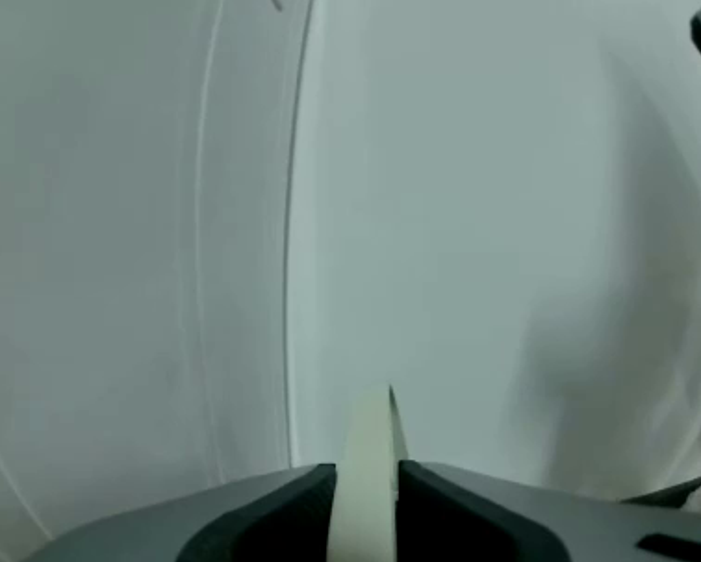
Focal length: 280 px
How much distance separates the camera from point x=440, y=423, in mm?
210mm.

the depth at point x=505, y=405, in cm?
20.4cm.

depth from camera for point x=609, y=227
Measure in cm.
17.7cm.

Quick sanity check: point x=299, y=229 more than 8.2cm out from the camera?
Yes.

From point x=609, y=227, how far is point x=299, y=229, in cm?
24.3cm.

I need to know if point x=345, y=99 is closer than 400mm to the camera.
Yes.

